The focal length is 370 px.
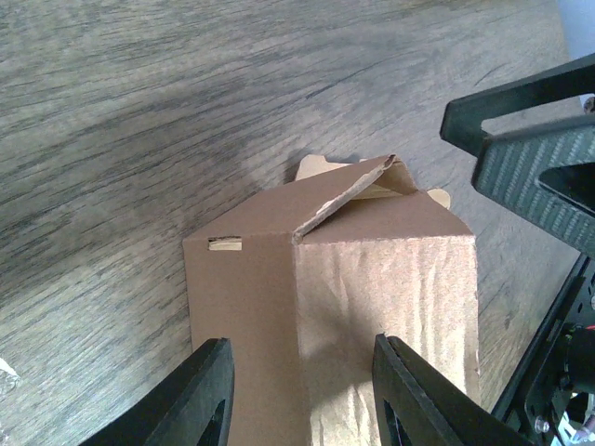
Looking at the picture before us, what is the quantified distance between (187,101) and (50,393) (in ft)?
0.45

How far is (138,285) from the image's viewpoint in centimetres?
15.9

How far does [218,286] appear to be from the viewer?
0.14 metres

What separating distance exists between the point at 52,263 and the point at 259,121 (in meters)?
0.12

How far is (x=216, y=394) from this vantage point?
7.8 cm

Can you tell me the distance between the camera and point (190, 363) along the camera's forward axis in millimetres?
75

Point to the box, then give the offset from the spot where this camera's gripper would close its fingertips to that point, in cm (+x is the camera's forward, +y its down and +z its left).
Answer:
(372, 279), offset (0.0, -2.1, -1.8)

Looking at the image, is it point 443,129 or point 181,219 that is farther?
point 181,219

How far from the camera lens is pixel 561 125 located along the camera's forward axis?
8.9 cm

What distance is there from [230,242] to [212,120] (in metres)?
0.09

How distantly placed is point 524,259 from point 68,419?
1.268ft

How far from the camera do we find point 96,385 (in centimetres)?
14.7

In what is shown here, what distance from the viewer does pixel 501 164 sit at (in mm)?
96

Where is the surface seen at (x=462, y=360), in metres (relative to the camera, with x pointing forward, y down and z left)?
(0.102, 0.038, -0.046)

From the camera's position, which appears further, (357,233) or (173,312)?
(173,312)

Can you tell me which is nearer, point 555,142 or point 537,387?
point 555,142

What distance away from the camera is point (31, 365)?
5.35 inches

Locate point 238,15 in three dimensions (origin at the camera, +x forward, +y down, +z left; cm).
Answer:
(19.3, -11.3, 3.4)
